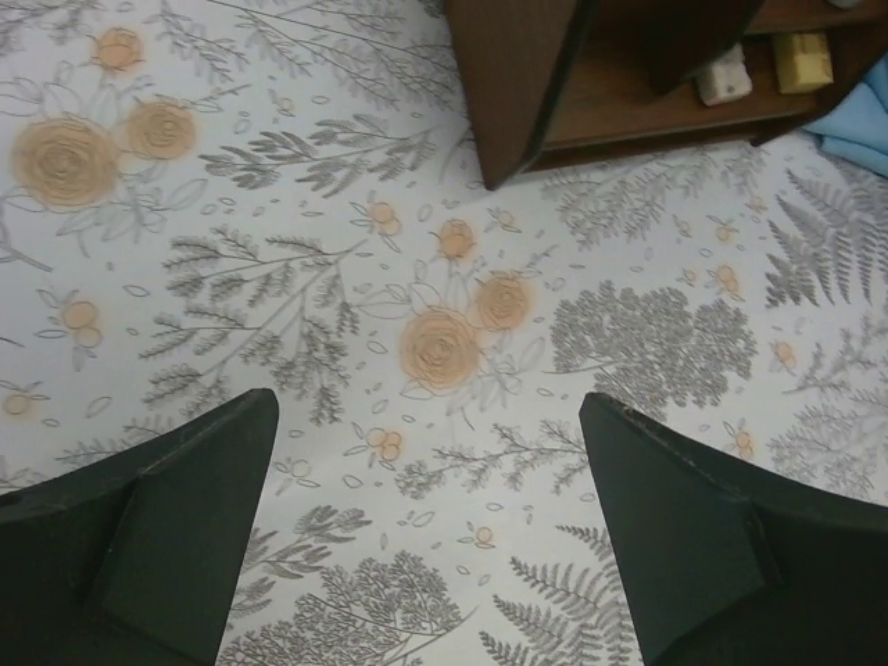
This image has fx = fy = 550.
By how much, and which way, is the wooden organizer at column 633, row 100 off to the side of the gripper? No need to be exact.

right: 4 in

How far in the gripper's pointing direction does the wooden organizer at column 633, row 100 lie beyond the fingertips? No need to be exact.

7 in

